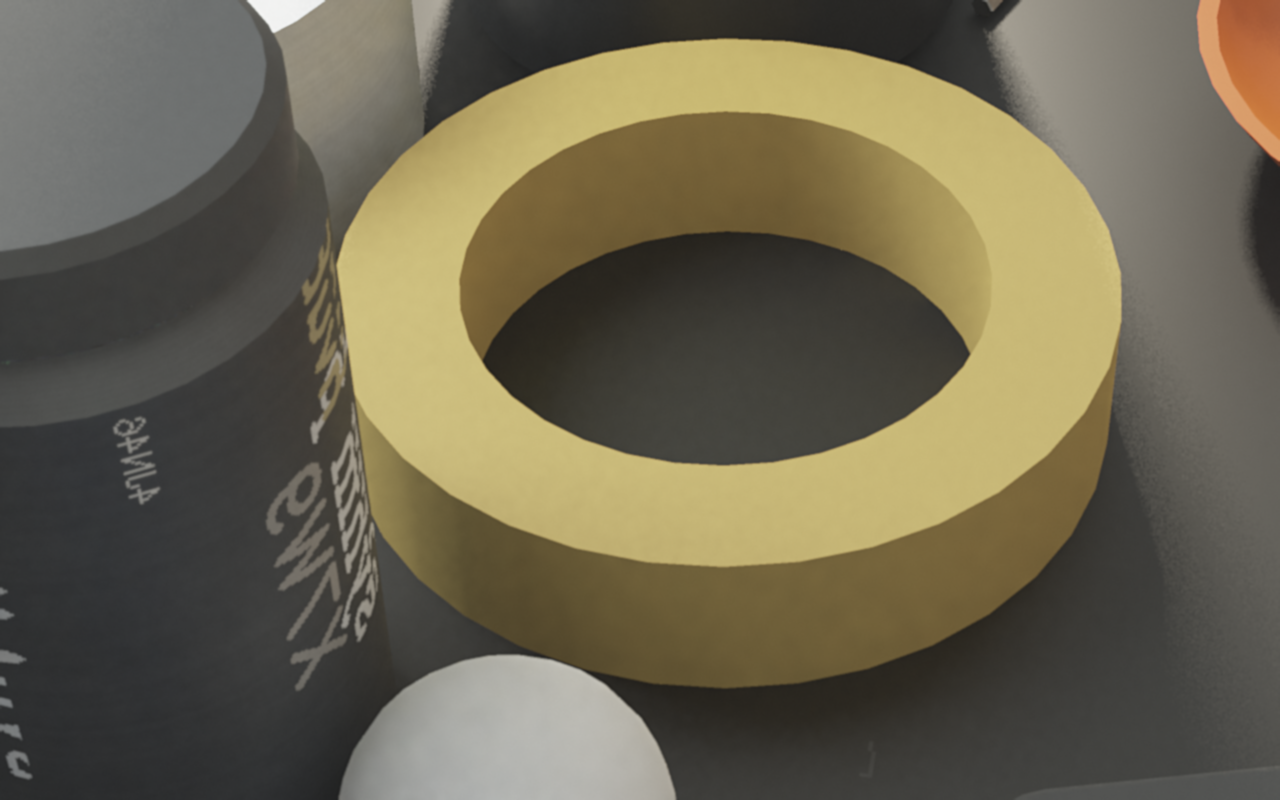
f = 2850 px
1. Answer this for the image: the spot at pixel (x=313, y=148) closer to the camera than the spot at pixel (x=84, y=307)?
A: No
B: Yes
A
2. Answer this for the image: the spot at pixel (x=691, y=624) closer to the camera than the spot at pixel (x=375, y=104)?
A: No
B: Yes
B
3. Guess how far the spot at pixel (x=320, y=122) is from the lens.
A: 88 cm
B: 43 cm
C: 183 cm
D: 378 cm
B
4. Could you estimate how far the spot at pixel (x=1167, y=325) is from the camera?
A: 43 cm
B: 157 cm
C: 82 cm
A
